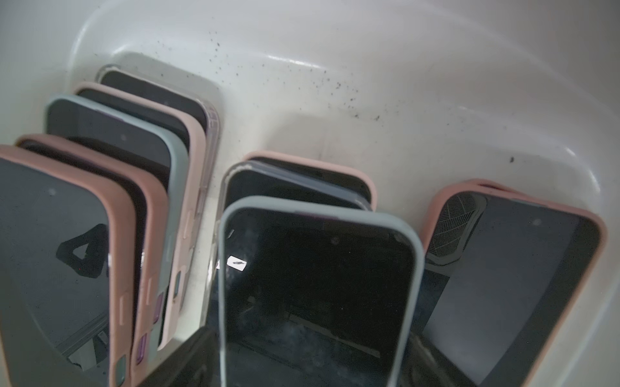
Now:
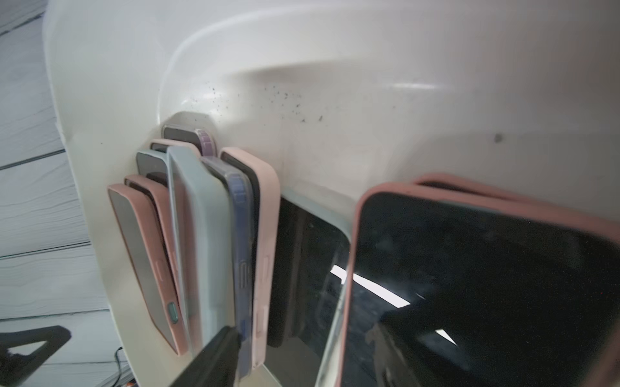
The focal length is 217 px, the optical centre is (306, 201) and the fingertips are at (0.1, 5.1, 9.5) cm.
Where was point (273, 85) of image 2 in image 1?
[325, 70]
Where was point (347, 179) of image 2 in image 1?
[397, 178]
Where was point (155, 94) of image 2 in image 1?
[83, 20]
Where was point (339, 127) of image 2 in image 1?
[397, 129]
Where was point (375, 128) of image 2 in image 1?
[432, 137]
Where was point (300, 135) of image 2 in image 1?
[350, 130]
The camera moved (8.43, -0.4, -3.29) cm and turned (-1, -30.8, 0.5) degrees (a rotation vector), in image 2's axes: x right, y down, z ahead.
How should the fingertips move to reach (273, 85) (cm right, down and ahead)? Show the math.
In image 1: (325, 70)
Lens distortion: small
Without the rotation = (325, 70) rotated by (1, 30.8, -0.5) degrees = (462, 33)
Disparity in x = 462 - 273 = 189 px
Pixels from centre = 462 - 306 = 156 px
Depth = (focal length * move right - pixels from centre * move ahead) / disparity = (217 * 8.43 - 156 * (-3.29)) / 189 = (1829.31 - (-513.24)) / 189 = 2342.55 / 189 = 12.4 cm
Right of the camera ≈ -1.9 cm
Down from the camera ≈ -6.2 cm
Offset = (right, down, depth) - fingertips = (-1.9, -6.2, 12.4) - (0.1, 5.1, 9.5) = (-2.0, -11.3, 2.9) cm
Between the fingers? no
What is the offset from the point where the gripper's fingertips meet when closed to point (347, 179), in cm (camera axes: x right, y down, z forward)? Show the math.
In image 1: (397, 178)
Lens distortion: small
Without the rotation = (397, 178) rotated by (1, 30.8, -0.5) degrees = (600, 158)
Disparity in x = 600 - 347 = 253 px
Pixels from centre = 600 - 306 = 294 px
Depth = (focal length * move right - pixels from centre * move ahead) / disparity = (217 * 8.43 - 294 * (-3.29)) / 253 = (1829.31 - (-967.26)) / 253 = 2796.57 / 253 = 11.1 cm
Right of the camera = (x - centre x) * depth / focal length = (347 - 306) * 11.1 / 217 = 2.1 cm
Down from the camera = (y - centre y) * depth / focal length = (179 - 201) * 11.1 / 217 = -1.1 cm
Offset = (right, down, depth) - fingertips = (2.1, -1.1, 11.1) - (0.1, 5.1, 9.5) = (2.0, -6.2, 1.6) cm
Between the fingers? no
